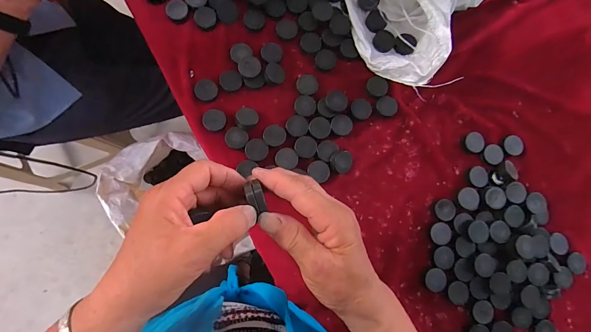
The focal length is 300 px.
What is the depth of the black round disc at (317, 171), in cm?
45.1
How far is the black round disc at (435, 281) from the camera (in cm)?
44.8
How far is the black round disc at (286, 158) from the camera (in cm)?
44.6
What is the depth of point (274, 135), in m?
0.446
